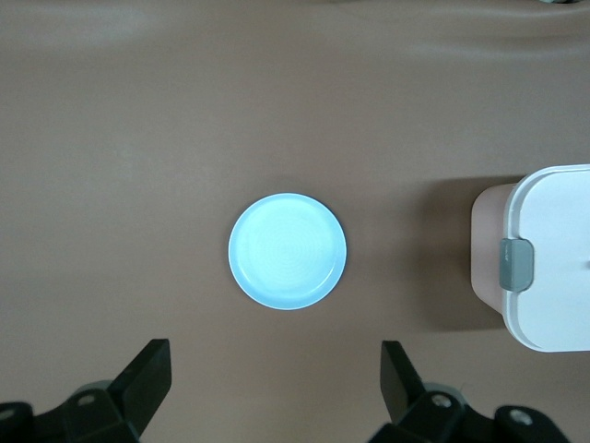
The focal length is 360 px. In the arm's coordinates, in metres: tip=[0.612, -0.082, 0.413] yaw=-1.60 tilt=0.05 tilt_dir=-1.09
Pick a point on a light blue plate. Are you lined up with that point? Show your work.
Light blue plate: at (288, 242)
Going straight down, the gripper lands at: (280, 248)
Offset right in the image ≈ 0.012 m
Offset up in the image ≈ 0.009 m
Image right, in the arm's axes = (cos(yaw), sin(yaw)) = (cos(-1.60), sin(-1.60)) = (-0.029, -1.000)
Image up, in the arm's axes = (-sin(yaw), cos(yaw)) = (1.000, -0.029)
Move = offset right · image right + offset up · image up = 0.012 · (-0.029, -1.000) + 0.009 · (1.000, -0.029) = (0.009, -0.012) m
Target = tip + move = (0.612, -0.082) + (0.009, -0.012) = (0.621, -0.094) m
Length of the move = √(0.009² + (-0.012)²) = 0.015 m
Lined up (within 0.02 m)? 0.015 < 0.02, so yes
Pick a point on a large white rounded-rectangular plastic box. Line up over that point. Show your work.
Large white rounded-rectangular plastic box: at (529, 223)
Going straight down, the gripper lands at: (280, 248)
Offset right in the image ≈ 0.305 m
Offset up in the image ≈ 0.042 m
Image right, in the arm's axes = (cos(yaw), sin(yaw)) = (cos(-1.60), sin(-1.60)) = (-0.029, -1.000)
Image up, in the arm's axes = (-sin(yaw), cos(yaw)) = (1.000, -0.029)
Move = offset right · image right + offset up · image up = 0.305 · (-0.029, -1.000) + 0.042 · (1.000, -0.029) = (0.033, -0.306) m
Target = tip + move = (0.612, -0.082) + (0.033, -0.306) = (0.645, -0.388) m
Length of the move = √(0.033² + (-0.306)²) = 0.308 m
Lined up already (within 0.02 m)? 0.308 ≥ 0.02, so no
